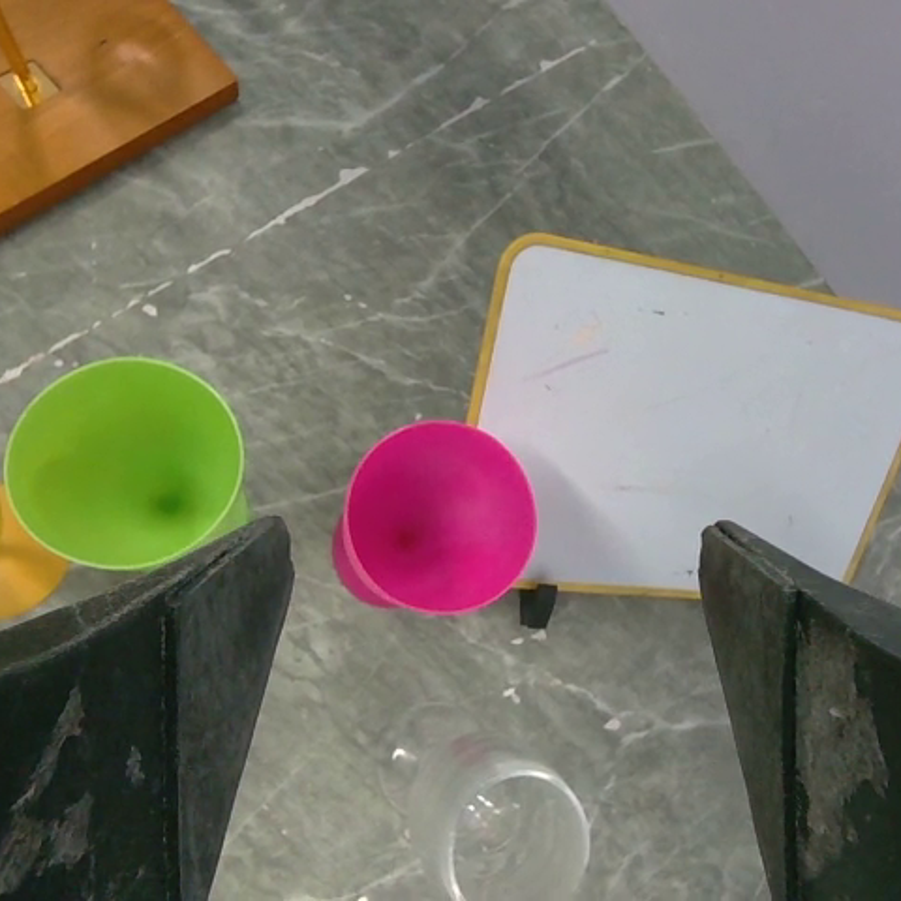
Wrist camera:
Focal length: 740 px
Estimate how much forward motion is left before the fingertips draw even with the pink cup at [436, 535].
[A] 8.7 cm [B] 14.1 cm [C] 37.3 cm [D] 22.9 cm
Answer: [B] 14.1 cm
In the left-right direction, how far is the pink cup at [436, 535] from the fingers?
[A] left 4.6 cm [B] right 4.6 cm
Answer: [A] left 4.6 cm
